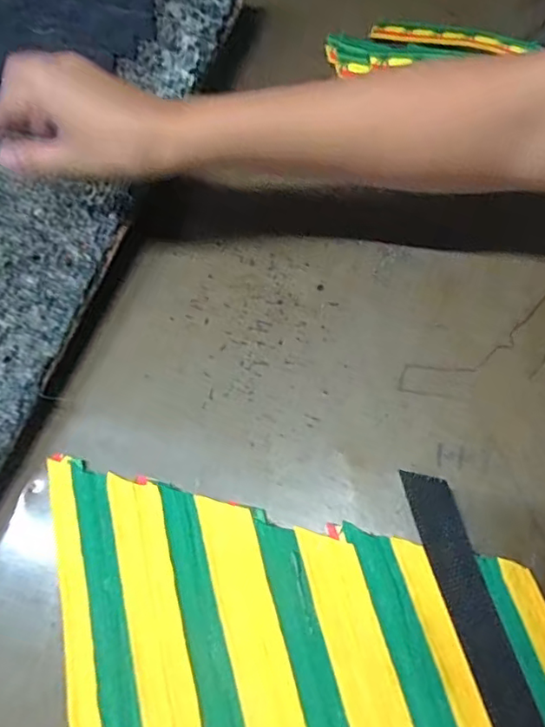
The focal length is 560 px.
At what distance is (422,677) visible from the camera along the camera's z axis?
11.15 inches

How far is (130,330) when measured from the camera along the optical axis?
0.436 m

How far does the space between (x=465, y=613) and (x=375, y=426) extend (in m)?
0.122

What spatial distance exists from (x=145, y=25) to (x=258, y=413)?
1.225 ft

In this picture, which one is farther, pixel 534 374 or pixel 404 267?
pixel 404 267

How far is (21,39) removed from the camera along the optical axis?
1.794ft

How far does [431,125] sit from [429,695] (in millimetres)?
305

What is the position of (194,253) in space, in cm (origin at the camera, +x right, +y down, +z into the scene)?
(-5.2, -8.4, 45.3)

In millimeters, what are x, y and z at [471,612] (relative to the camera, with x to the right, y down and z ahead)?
(112, 137, 289)

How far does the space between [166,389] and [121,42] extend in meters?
0.322

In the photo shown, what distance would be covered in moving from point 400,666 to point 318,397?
0.548 ft

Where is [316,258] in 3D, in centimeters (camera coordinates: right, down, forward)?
(3.9, -7.8, 42.5)

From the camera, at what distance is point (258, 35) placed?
2.036 feet

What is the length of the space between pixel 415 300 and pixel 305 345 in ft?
0.275

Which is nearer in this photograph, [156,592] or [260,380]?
[156,592]

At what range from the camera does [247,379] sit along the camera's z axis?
393mm

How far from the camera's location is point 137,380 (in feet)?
1.364

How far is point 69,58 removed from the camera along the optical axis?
365mm

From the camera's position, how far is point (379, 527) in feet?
1.049

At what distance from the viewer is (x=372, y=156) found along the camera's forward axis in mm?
324
